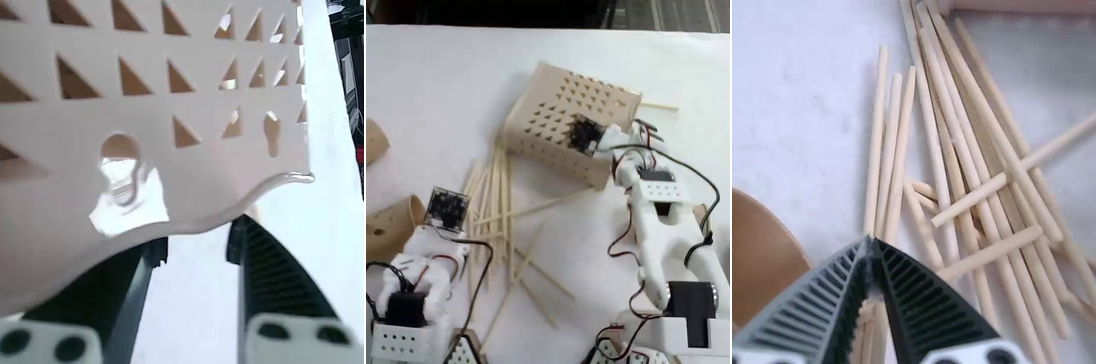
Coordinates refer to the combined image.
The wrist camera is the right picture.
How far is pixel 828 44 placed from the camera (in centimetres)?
20.5

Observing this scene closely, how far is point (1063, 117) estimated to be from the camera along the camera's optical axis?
0.174 m

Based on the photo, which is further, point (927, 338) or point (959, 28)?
point (959, 28)

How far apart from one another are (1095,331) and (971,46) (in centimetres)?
14.9

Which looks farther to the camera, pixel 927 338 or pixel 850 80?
pixel 850 80

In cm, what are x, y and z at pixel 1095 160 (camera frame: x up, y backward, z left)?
(1.0, -16.4, -8.3)

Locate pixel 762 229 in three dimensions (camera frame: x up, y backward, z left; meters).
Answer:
(-0.022, -0.151, 0.069)

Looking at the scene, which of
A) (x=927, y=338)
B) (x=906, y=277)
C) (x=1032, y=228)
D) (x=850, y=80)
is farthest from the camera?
(x=850, y=80)

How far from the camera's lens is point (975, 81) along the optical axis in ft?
0.608

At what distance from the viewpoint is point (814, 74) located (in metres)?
0.199

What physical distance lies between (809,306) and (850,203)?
8.2 cm

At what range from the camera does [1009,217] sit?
147mm

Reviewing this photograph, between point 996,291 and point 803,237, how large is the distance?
0.093m

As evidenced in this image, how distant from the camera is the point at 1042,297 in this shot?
14.1cm

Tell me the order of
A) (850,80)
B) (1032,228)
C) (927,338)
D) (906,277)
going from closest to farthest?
1. (927,338)
2. (906,277)
3. (1032,228)
4. (850,80)

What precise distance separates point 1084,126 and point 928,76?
81 mm

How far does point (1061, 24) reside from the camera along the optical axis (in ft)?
0.629

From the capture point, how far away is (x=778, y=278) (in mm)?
154

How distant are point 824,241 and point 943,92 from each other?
97 mm

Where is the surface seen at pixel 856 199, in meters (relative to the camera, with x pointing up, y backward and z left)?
(-0.009, -0.168, 0.029)

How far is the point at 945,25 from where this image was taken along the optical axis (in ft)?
0.660

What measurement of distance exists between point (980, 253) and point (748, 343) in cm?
9.3

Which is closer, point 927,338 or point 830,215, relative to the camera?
point 927,338
